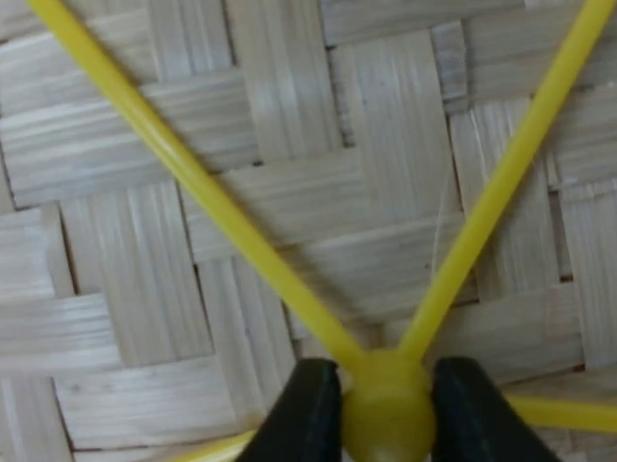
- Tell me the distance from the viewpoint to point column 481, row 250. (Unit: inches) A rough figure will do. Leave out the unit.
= 5
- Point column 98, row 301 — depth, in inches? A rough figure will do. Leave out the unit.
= 5
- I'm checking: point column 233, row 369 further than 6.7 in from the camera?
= No.
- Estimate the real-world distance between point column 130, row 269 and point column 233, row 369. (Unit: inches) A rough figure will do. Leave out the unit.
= 1
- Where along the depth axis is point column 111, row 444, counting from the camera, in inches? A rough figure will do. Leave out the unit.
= 5
